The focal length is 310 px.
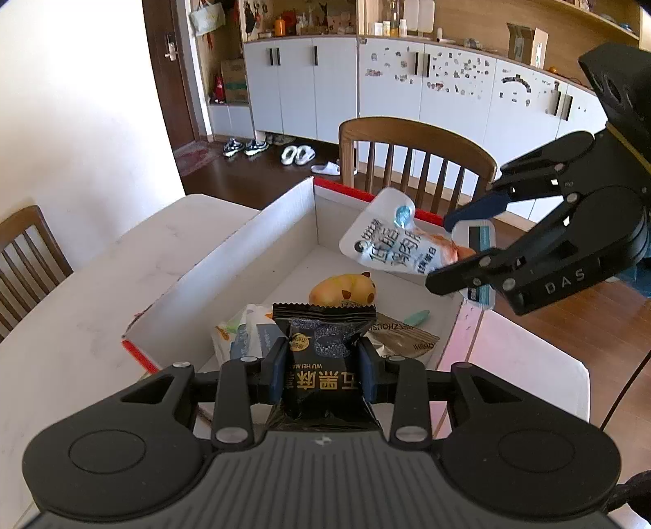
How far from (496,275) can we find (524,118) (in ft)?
5.53

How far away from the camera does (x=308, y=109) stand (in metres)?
1.86

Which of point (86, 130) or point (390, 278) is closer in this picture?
point (390, 278)

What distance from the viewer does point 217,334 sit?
0.27 meters

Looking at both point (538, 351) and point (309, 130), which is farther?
point (309, 130)

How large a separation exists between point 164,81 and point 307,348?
2932mm

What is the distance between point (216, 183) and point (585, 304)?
247.2 cm

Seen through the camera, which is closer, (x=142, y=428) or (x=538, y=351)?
(x=142, y=428)

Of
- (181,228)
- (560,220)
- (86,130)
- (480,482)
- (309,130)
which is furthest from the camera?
(309,130)

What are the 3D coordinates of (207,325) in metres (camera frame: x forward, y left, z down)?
(0.264, 0.109, 0.056)

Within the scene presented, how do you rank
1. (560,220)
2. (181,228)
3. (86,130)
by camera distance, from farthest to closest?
(86,130) → (181,228) → (560,220)

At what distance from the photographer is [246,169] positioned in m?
2.17

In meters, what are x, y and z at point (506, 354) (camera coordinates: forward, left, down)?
(0.286, -0.201, 0.100)

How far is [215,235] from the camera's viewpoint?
0.45 m

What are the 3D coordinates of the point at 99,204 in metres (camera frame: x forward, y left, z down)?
(0.919, 0.869, -0.237)

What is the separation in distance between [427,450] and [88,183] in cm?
123.8

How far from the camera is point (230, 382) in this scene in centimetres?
8.0

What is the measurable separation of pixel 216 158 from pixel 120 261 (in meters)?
2.19

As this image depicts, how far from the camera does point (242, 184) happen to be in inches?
78.83

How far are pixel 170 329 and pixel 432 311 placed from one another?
0.891 feet

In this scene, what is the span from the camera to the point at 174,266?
39.7cm

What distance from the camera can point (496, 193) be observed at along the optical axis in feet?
0.61

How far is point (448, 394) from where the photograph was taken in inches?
3.33
